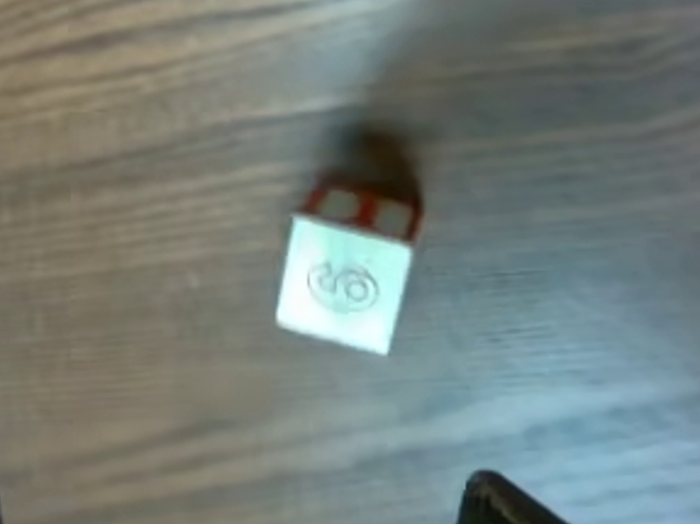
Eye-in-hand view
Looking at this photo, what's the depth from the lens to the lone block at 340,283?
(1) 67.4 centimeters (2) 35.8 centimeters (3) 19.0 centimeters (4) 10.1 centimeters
3
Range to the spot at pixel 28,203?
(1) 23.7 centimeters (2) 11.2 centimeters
1
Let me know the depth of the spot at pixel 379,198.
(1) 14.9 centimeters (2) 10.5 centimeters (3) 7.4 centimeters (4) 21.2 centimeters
4
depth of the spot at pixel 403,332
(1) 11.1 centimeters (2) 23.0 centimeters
2
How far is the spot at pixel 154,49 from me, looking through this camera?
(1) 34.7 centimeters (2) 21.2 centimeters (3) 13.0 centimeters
2
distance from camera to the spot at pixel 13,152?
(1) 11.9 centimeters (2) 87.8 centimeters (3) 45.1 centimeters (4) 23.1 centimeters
4
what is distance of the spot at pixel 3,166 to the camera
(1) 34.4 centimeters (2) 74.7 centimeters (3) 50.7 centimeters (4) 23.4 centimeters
4
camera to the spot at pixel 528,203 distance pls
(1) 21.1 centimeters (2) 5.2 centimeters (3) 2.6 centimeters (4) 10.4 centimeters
1
